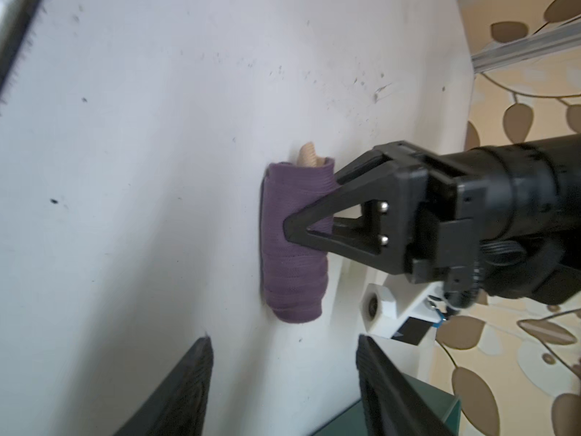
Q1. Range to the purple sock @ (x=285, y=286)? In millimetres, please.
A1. About 176 millimetres.

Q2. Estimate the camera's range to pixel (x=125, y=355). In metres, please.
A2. About 0.132 metres.

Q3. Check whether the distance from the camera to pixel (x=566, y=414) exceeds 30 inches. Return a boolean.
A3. False

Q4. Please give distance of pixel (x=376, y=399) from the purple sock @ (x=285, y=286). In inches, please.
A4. About 3.8 inches.

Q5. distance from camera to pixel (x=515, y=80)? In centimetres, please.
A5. About 61.7 centimetres.

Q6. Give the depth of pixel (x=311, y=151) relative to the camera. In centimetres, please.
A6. About 17.7 centimetres.

